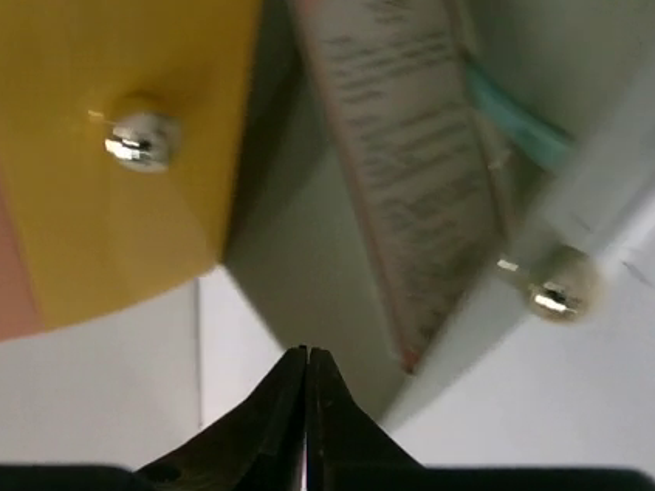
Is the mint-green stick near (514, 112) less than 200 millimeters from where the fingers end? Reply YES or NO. YES.
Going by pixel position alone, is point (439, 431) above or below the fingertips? Below.
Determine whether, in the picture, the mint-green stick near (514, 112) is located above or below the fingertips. Above.
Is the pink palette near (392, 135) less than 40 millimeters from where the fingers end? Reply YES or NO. NO.
